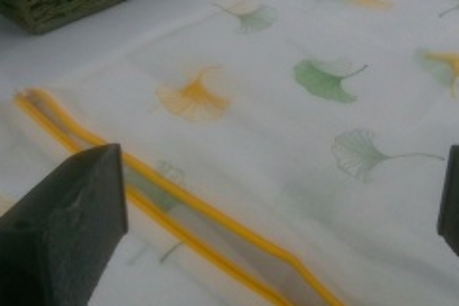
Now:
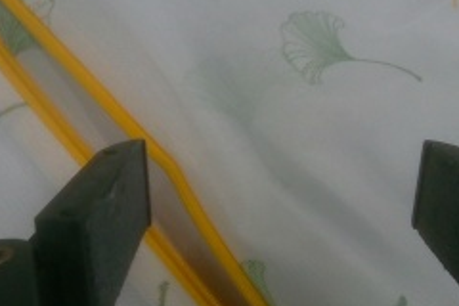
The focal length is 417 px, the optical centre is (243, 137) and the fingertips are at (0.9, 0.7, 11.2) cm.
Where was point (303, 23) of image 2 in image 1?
[345, 142]
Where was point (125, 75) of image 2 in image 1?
[240, 208]
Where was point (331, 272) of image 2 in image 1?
out of view
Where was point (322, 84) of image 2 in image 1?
[373, 181]
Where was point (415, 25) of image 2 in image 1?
[428, 120]
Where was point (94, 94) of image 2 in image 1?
[224, 225]
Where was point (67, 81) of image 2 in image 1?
[204, 221]
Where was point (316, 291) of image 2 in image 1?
out of view
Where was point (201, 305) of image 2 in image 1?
out of view
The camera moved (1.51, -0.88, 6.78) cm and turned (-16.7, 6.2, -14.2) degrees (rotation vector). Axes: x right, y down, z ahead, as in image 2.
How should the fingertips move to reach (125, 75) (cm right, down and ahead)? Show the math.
In image 1: (240, 208)
Lens distortion: small
Corrected for the turn = (240, 208) rotated by (16.7, -6.2, 14.2) degrees = (193, 78)
Shift in x = 193 - 125 = 68 px
Pixels from centre = 193 - 243 = -50 px
Depth = (focal length * move right - pixels from centre * move ahead) / shift = (417 * 1.51 - (-50) * 6.78) / 68 = (629.67 - (-339)) / 68 = 968.67 / 68 = 14.2 cm
Right of the camera = (x - centre x) * depth / focal length = (125 - 243) * 14.2 / 417 = -4.0 cm
Down from the camera = (y - centre y) * depth / focal length = (75 - 137) * 14.2 / 417 = -2.1 cm
Offset = (right, down, depth) - fingertips = (-4.0, -2.1, 14.2) - (0.9, 0.7, 11.2) = (-4.9, -2.8, 3.0) cm
Between the fingers? no
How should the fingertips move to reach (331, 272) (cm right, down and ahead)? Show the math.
In image 1: out of view, so can't triangulate
Estimated depth ~ 13.6 cm
Right of the camera = (x - centre x) * depth / focal length = (331 - 243) * 13.6 / 417 = 2.9 cm
Down from the camera = (y - centre y) * depth / focal length = (272 - 137) * 13.6 / 417 = 4.4 cm
Offset = (right, down, depth) - fingertips = (2.9, 4.4, 13.6) - (0.9, 0.7, 11.2) = (2.0, 3.7, 2.4) cm
Between the fingers? no
